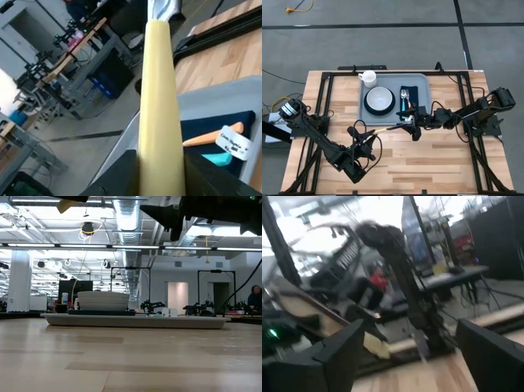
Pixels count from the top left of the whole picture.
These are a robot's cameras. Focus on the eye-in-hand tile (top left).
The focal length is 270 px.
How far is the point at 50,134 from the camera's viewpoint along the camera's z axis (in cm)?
482.3

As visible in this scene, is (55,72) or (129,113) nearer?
(129,113)

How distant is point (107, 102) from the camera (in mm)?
3958

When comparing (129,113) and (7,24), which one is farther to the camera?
(7,24)

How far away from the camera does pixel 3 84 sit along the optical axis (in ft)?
14.233

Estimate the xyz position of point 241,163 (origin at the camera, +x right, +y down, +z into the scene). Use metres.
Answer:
(0.151, 0.089, 0.349)

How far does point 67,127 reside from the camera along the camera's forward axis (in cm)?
448.8

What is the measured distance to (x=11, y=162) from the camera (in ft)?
9.396

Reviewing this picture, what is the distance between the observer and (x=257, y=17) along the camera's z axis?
2.028 feet

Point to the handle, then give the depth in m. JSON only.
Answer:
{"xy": [159, 122], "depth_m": 0.098}

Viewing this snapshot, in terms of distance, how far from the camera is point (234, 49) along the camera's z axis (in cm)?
61.6

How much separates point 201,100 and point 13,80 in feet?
14.438

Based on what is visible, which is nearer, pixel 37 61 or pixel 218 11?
pixel 218 11

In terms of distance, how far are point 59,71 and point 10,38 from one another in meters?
1.323

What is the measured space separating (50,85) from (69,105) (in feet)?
1.484

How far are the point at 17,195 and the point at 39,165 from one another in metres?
0.924

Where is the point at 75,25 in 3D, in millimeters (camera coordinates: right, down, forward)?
(-862, -1125, 4237)

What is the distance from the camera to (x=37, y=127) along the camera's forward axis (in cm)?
483.8
